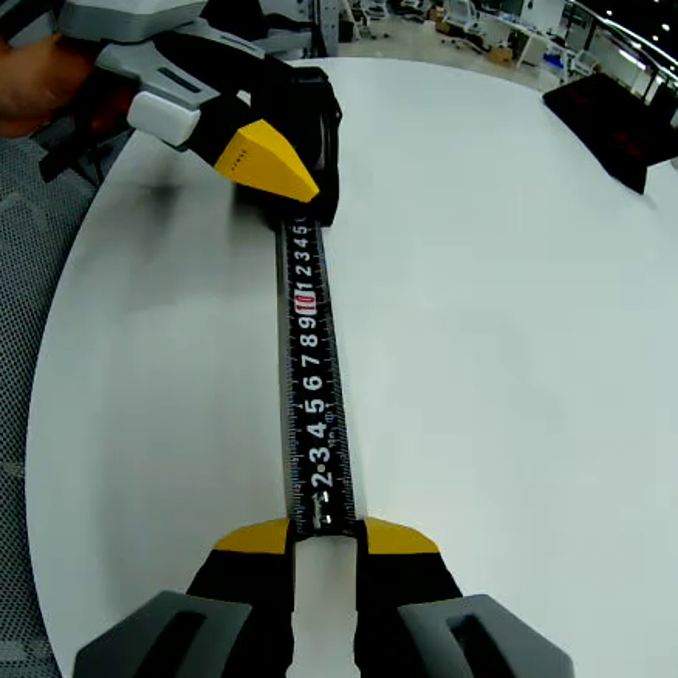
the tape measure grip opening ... 2.3 centimeters.
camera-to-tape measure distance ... 12.3 centimeters.
